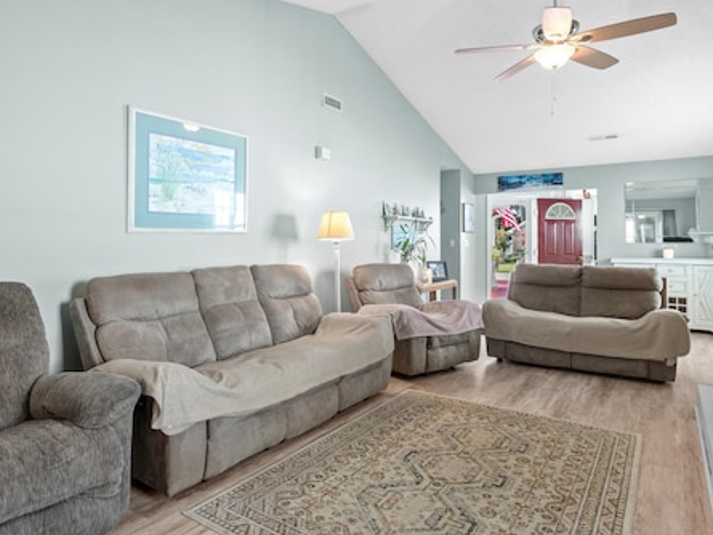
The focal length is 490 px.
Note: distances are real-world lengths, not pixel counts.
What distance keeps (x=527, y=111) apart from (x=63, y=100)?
486cm

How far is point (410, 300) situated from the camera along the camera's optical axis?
4.83m

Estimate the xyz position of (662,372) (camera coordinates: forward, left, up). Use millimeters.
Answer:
(4028, -2420, -828)

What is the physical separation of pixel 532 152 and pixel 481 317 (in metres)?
3.35

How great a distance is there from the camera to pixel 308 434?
297 cm

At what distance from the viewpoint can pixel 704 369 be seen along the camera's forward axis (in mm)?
4558

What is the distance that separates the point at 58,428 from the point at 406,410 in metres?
2.13

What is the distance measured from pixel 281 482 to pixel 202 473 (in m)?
0.37

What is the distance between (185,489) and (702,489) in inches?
94.6

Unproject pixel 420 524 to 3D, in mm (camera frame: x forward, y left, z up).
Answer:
(2042, -256, -1045)

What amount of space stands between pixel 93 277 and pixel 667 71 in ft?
17.2

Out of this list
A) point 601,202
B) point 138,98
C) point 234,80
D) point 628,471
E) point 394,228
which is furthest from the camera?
point 601,202

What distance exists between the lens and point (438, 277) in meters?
6.30

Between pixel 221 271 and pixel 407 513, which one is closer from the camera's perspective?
pixel 407 513

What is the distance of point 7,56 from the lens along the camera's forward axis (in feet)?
7.75

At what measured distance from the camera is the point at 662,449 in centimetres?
282

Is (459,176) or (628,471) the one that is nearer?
(628,471)

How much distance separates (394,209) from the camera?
574 cm

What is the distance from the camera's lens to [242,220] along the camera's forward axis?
373 cm

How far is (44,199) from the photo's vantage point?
2535 mm

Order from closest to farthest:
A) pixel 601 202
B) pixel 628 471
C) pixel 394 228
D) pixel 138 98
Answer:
pixel 628 471, pixel 138 98, pixel 394 228, pixel 601 202

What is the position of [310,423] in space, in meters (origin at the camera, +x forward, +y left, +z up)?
(2.92, 0.28, -0.92)

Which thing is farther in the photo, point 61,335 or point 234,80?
point 234,80
